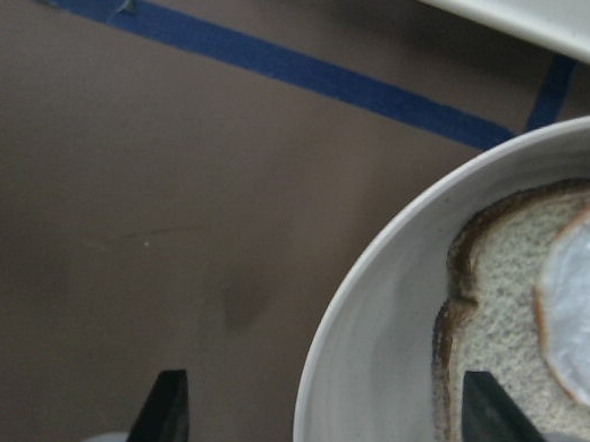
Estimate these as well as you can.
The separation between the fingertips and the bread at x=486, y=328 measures 2.3 inches.
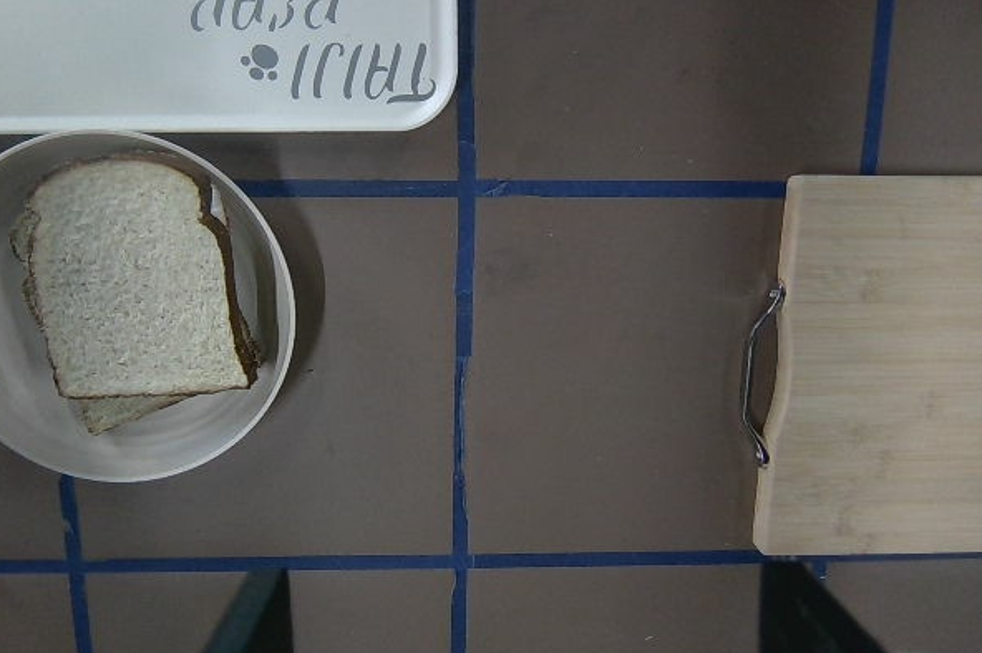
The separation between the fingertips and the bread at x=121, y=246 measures 13.2 inches.
